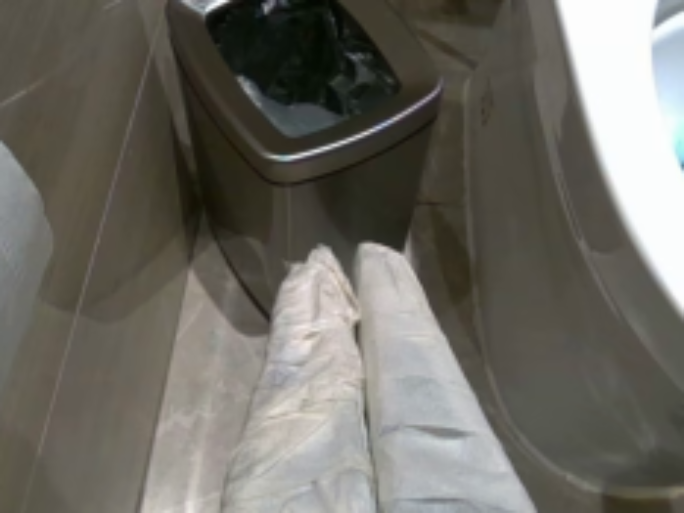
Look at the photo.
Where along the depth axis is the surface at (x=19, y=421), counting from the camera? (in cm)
42

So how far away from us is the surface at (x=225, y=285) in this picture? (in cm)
84

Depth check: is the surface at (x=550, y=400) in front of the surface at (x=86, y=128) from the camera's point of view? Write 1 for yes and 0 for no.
0

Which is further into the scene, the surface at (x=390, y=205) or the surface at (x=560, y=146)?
surface at (x=390, y=205)

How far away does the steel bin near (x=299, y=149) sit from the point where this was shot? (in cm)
57

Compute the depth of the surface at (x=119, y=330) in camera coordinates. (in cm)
60

